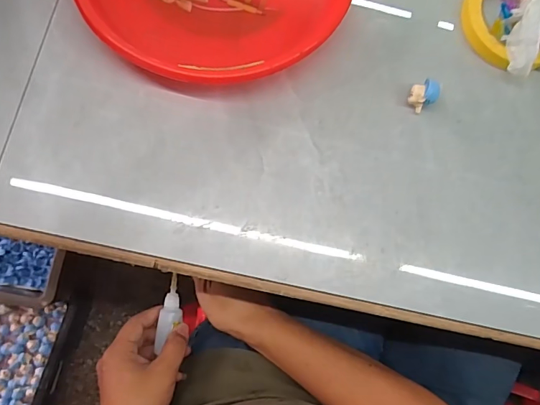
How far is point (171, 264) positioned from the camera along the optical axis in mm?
360

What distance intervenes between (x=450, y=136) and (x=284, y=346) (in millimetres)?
265

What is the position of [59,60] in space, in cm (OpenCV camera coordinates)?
(-18.4, -12.5, 37.6)

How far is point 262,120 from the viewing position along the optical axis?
0.380 meters

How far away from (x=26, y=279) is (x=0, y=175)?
2.143 ft

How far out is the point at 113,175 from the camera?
36.2cm

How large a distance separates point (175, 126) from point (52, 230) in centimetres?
13.4

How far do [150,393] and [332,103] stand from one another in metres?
0.329

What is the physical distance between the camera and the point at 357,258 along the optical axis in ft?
1.184

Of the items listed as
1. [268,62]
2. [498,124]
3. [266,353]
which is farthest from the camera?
[266,353]

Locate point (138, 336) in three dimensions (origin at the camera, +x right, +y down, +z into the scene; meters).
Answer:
(-0.140, 0.143, 0.450)

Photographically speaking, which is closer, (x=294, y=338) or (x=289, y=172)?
(x=289, y=172)

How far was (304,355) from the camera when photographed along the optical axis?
1.377 ft

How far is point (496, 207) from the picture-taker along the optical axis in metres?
0.381

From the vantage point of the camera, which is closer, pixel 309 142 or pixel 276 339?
pixel 309 142

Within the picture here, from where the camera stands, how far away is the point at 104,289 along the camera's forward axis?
1.032 m

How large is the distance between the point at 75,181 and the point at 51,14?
0.156m

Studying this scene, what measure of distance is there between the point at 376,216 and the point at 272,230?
0.094 metres

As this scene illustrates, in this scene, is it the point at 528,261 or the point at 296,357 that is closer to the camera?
the point at 528,261

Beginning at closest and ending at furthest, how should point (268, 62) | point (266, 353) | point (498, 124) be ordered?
point (268, 62)
point (498, 124)
point (266, 353)

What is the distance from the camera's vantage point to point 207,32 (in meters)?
0.387

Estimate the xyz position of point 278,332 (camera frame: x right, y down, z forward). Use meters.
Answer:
(0.009, 0.136, 0.435)

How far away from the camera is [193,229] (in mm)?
358
